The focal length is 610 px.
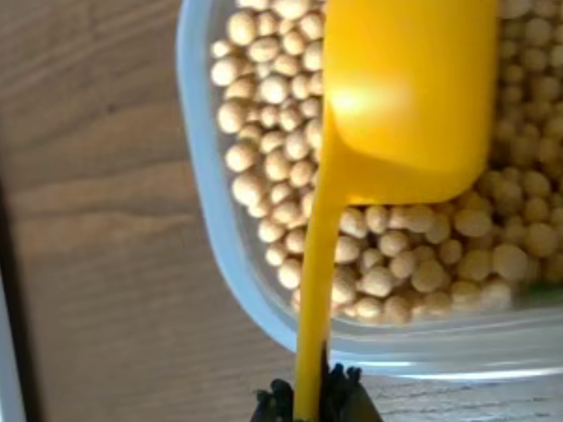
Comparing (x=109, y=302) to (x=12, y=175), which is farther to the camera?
(x=12, y=175)

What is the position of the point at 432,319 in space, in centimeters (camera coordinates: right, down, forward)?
(3.3, 2.4, 13.2)

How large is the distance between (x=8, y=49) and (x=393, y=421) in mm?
229

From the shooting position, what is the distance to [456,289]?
0.438 ft

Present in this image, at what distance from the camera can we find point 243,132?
0.146 metres

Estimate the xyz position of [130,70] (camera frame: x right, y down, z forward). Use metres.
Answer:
(-0.061, -0.057, 0.249)

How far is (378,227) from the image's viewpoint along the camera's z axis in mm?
138

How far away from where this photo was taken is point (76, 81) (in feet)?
0.859

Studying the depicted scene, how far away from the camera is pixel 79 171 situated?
0.261 m

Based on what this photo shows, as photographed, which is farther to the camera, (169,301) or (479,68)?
(169,301)

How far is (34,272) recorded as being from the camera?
10.72 inches

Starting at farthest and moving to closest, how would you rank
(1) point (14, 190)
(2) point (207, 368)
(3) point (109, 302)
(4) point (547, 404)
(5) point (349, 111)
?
(1) point (14, 190) > (3) point (109, 302) > (2) point (207, 368) > (4) point (547, 404) > (5) point (349, 111)

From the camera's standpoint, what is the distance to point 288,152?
0.469ft

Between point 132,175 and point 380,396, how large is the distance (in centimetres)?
12.9

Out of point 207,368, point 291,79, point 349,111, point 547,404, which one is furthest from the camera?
point 207,368

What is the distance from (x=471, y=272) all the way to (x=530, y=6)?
0.062m

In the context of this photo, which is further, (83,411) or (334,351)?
(83,411)

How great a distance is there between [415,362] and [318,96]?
0.208ft

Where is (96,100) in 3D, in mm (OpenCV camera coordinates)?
(-77, -46, 257)

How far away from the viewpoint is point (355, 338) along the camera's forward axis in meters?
0.134

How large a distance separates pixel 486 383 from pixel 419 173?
96 mm

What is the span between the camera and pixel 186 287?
0.778 feet

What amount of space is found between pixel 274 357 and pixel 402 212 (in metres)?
0.103
